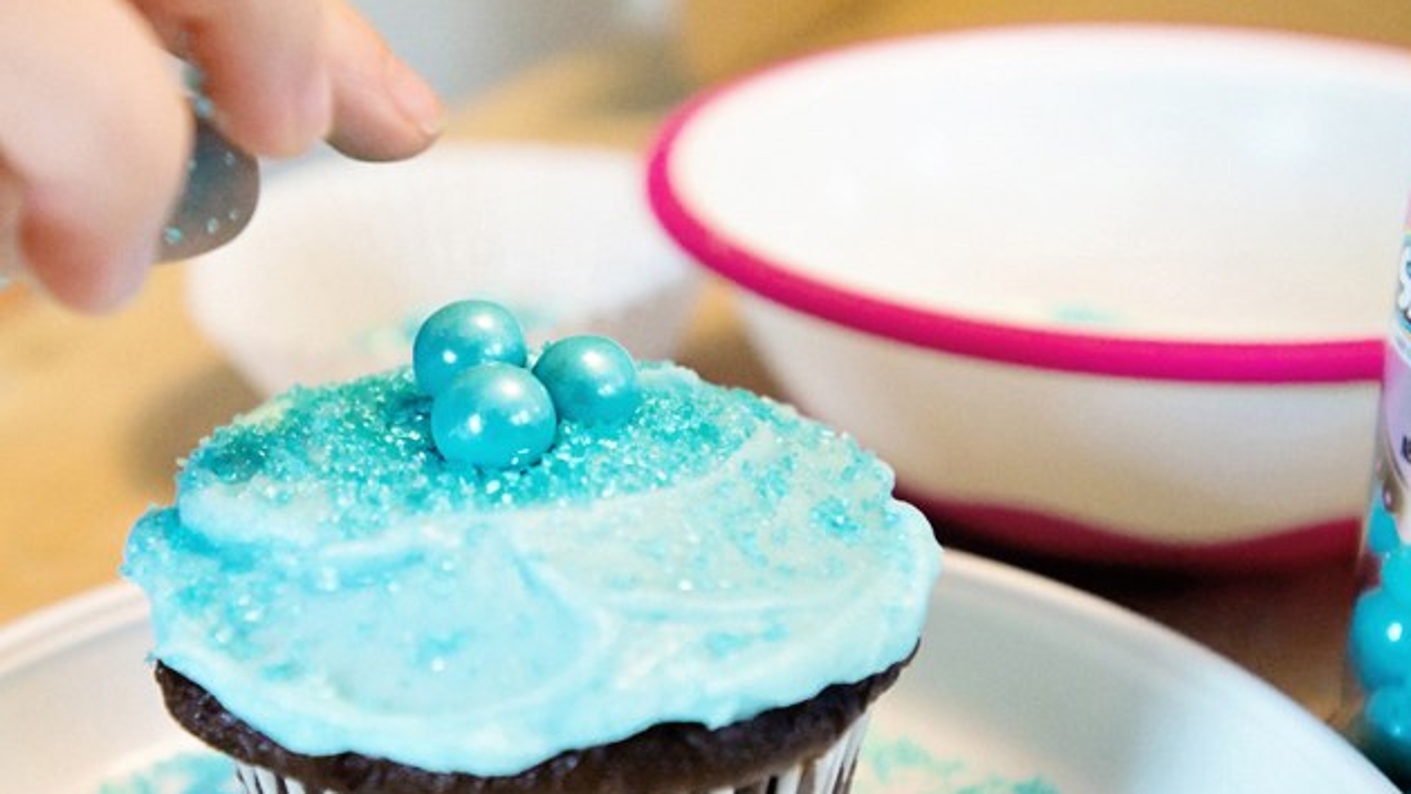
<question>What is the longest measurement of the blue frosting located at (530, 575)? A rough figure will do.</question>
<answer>3 inches.</answer>
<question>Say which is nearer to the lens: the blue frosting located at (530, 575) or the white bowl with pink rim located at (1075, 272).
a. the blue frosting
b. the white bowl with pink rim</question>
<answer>a</answer>
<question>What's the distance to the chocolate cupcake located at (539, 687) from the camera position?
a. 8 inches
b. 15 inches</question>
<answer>a</answer>
